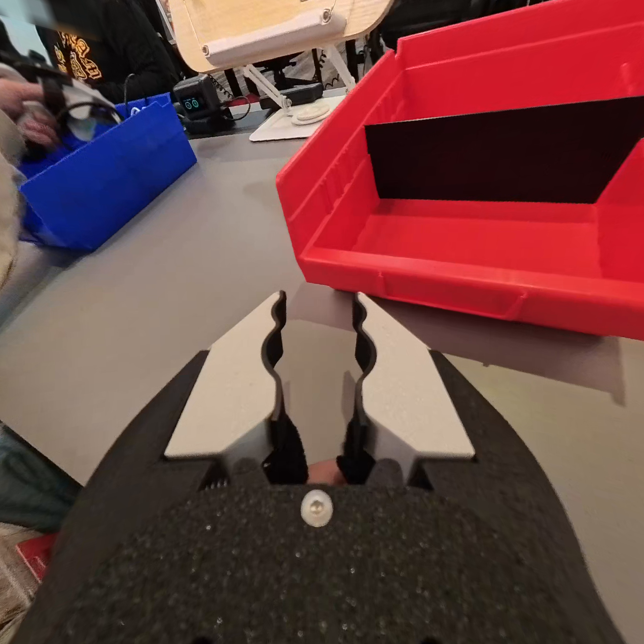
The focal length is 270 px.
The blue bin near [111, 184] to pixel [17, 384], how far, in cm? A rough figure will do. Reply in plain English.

It's about 29 centimetres.

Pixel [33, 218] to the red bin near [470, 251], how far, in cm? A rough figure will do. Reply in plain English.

It's about 54 centimetres.

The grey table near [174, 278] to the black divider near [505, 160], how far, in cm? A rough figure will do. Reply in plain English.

It's about 34 centimetres.

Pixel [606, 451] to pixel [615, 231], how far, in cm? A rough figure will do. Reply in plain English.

It's about 15 centimetres.

